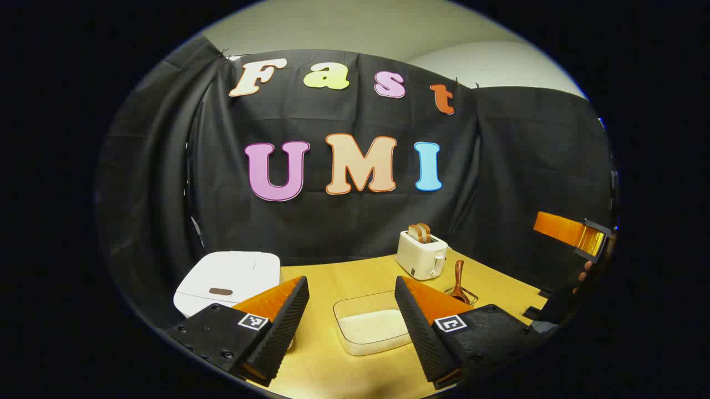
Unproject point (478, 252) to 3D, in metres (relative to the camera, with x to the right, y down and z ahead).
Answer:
(0.670, 0.310, 0.760)

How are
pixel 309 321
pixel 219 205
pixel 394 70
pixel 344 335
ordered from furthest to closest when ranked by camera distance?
pixel 394 70 > pixel 219 205 > pixel 309 321 > pixel 344 335

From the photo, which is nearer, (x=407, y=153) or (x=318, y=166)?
(x=318, y=166)

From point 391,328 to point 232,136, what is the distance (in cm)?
98.4

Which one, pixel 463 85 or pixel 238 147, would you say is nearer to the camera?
pixel 238 147

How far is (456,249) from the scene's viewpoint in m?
0.826

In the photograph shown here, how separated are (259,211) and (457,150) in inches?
40.88

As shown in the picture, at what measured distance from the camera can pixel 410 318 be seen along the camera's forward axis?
0.088 meters

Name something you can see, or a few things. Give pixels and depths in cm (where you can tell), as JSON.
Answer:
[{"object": "small chopstick holder", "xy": [465, 296]}, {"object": "yellow tabletop", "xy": [344, 277], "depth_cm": 61.3}, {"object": "white rice cooker", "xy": [227, 280]}, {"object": "white toaster", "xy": [421, 255], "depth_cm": 54.1}]

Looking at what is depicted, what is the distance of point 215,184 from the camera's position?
1.929 feet

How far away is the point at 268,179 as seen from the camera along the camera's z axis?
26.91 inches

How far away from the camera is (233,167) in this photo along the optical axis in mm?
632

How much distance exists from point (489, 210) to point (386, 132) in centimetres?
70.4

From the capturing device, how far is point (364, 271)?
0.659 metres

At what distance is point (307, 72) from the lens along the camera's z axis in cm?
62.8

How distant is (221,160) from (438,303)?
2.841 ft

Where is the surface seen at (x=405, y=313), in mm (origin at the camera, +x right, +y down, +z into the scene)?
(36, 91, 100)

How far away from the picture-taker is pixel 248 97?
58.4 cm
